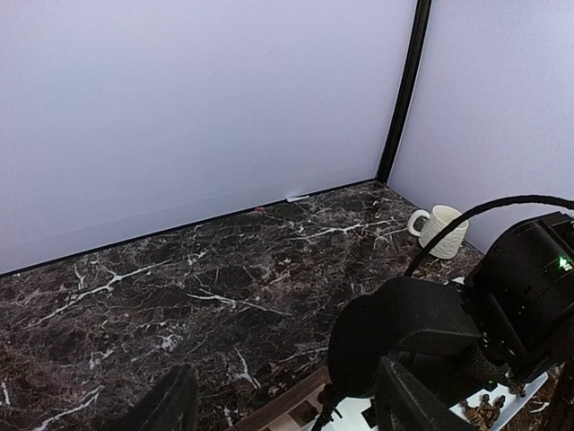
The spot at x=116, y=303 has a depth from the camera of 42.9cm.
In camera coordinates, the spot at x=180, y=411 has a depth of 7.0cm.
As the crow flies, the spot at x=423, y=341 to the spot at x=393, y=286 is 3.2cm.
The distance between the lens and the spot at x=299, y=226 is 66.0cm.
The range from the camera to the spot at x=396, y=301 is 13.8cm.
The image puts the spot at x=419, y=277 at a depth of 56.5cm.
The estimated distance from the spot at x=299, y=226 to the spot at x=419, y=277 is 27.4cm.
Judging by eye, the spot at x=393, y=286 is 14.5cm from the camera.
